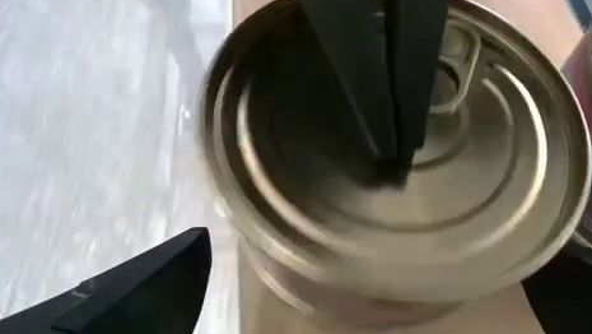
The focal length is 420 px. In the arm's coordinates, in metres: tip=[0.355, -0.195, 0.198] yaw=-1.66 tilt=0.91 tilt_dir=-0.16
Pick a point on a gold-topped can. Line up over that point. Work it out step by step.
Gold-topped can: pixel (438, 226)
Going straight down, the gripper lands at: (375, 251)
Error right in the picture ≈ 0.007 m
Error up in the picture ≈ -0.006 m, ignoring height (the point only appears above the landing spot because of the viewpoint)
Picture right, in the arm's axes = (cos(yaw), sin(yaw)) = (cos(-1.66), sin(-1.66)) = (-0.089, -0.996)
Picture up, in the arm's axes = (-sin(yaw), cos(yaw)) = (0.996, -0.089)
Move = error right × picture right + error up × picture up = 0.007 × (-0.089, -0.996) + (-0.006) × (0.996, -0.089) = (-0.007, -0.006) m
Target = tip + move = (0.355, -0.195) + (-0.007, -0.006) = (0.348, -0.201) m
Length of the move = √((-0.007)² + (-0.006)²) = 0.009 m
Lined up already (within 0.02 m)? 0.009 < 0.02, so yes
